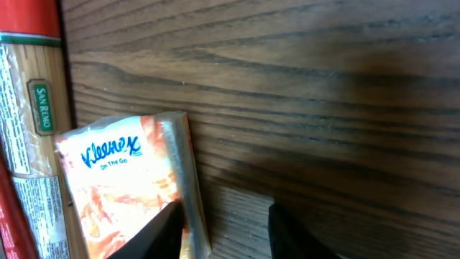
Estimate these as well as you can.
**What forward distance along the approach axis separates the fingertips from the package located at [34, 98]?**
about 0.06 meters

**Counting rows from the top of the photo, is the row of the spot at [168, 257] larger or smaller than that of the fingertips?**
larger

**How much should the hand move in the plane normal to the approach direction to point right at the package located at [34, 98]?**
left by 0.11 meters and up by 0.03 meters

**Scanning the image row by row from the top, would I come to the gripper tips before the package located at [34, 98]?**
no

